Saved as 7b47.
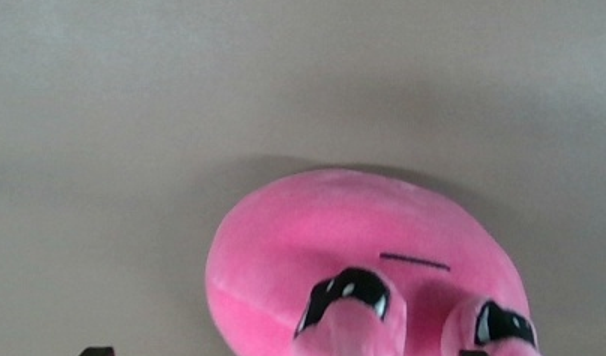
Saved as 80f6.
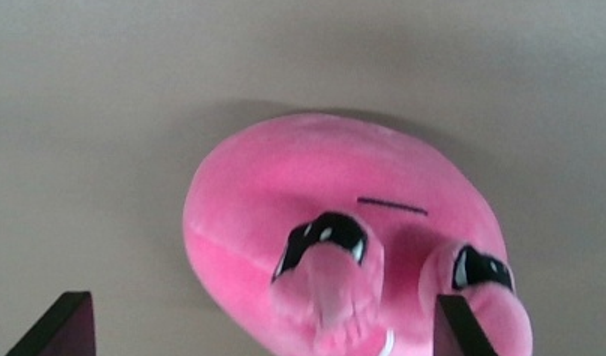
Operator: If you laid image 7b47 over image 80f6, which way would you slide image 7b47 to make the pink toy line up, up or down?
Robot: Up
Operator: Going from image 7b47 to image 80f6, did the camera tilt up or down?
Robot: Down
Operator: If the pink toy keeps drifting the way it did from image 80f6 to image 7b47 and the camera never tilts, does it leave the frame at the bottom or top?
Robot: Bottom
